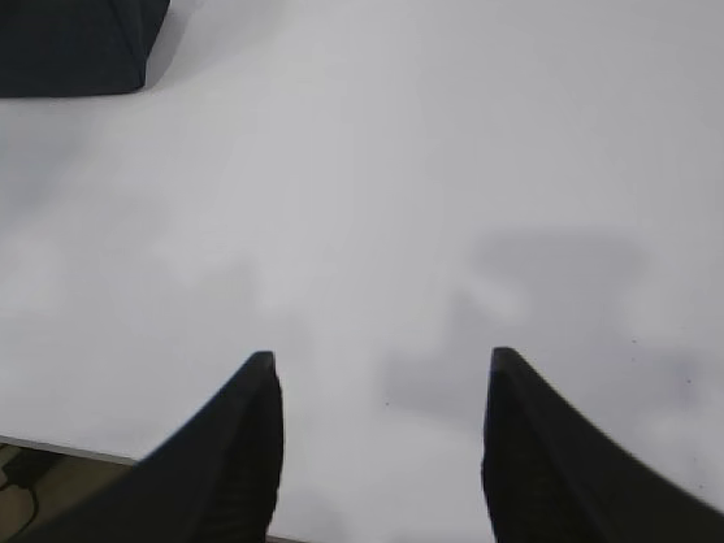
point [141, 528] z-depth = 68 millimeters
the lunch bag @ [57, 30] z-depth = 464 millimeters
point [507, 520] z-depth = 103 millimeters
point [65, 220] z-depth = 450 millimeters
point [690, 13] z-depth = 518 millimeters
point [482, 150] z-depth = 456 millimeters
